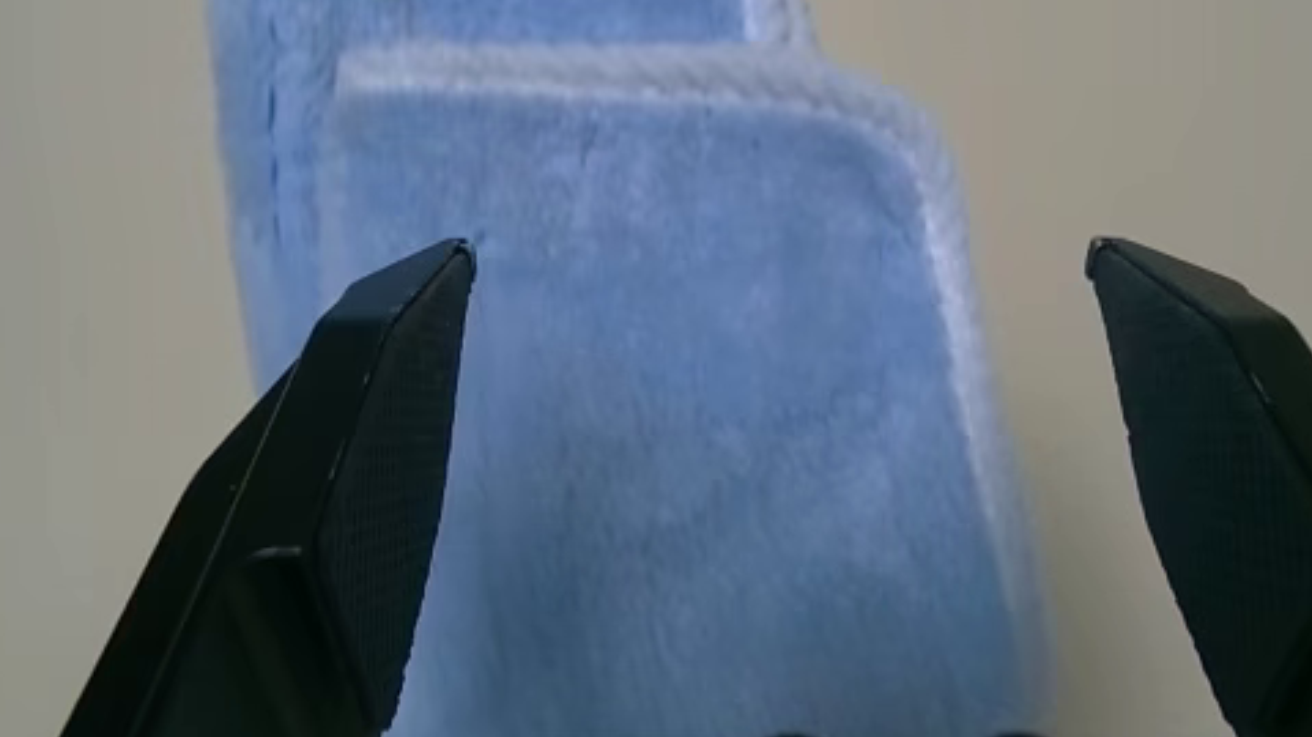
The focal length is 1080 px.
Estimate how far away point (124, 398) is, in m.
0.199
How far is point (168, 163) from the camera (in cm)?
20.6
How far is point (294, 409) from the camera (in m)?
0.090
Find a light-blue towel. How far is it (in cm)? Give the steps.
Pixel: (508, 12)
Edge pixels: (234, 235), (904, 106)
Size in pixels = sqrt((904 - 234)^2 + (235 - 106)^2) = 682 px
Physical size ≈ 13.5 cm
Distance = focal length * physical size / size in pixels = 1080 * 13.5 / 682 = 21.4 cm
